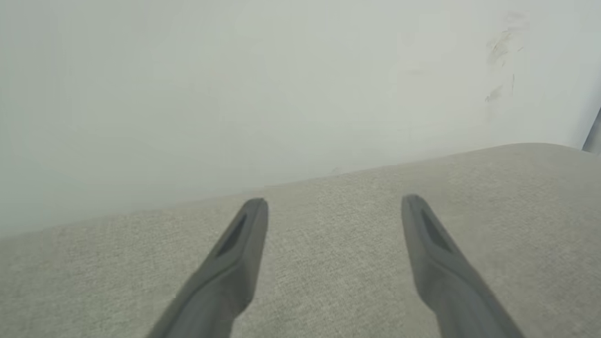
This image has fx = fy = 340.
Need depth of point (159,163) from the camera. In inches, please. 17.1 in.
Find the depth of point (389,150). In inches, please. 23.1 in.
How far back is point (180,224) relative to point (519,262), as seen by the camera in inches? 2.0 in.
